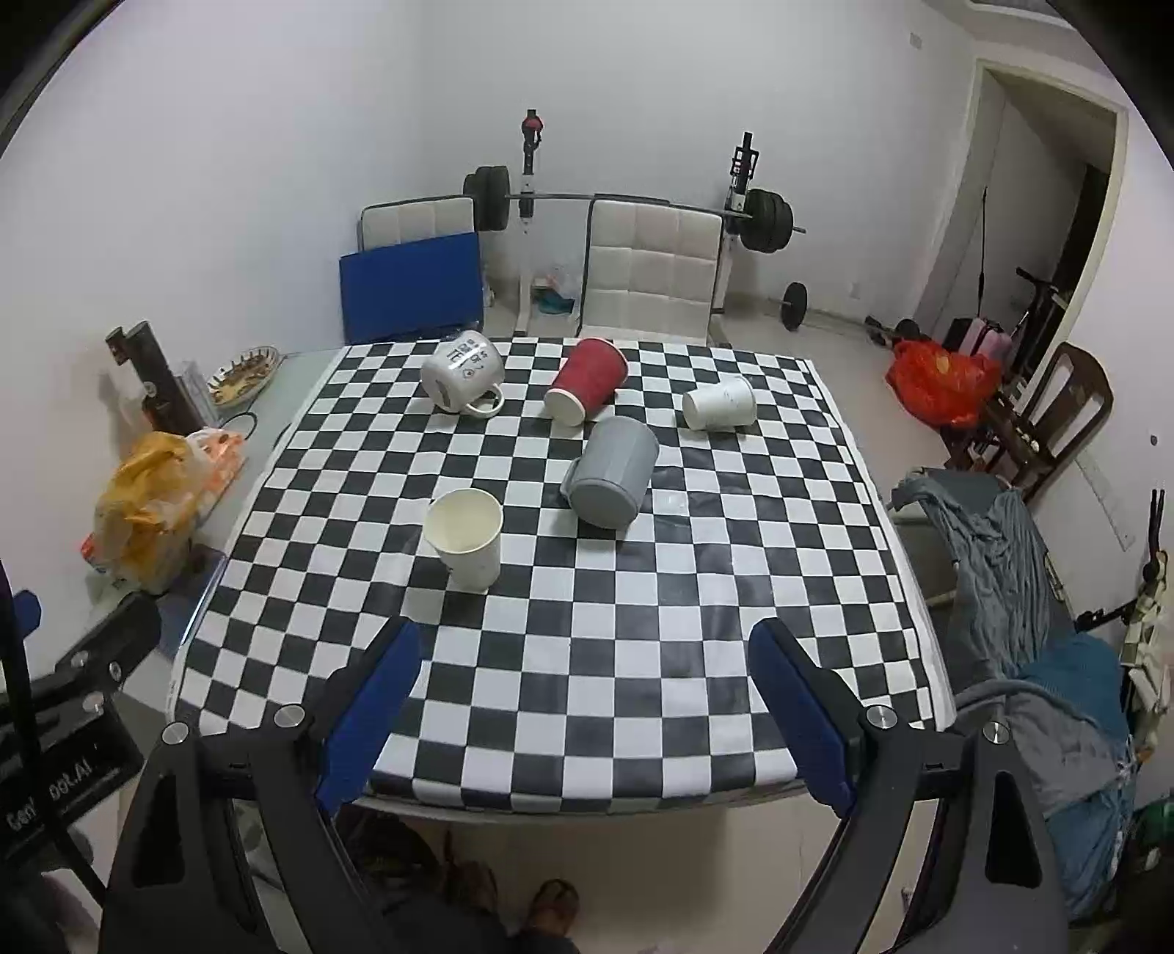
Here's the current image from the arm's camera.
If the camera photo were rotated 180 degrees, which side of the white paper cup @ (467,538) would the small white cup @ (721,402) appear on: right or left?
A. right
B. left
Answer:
B. left
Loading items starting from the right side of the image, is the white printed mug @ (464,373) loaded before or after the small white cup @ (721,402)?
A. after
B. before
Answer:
A. after
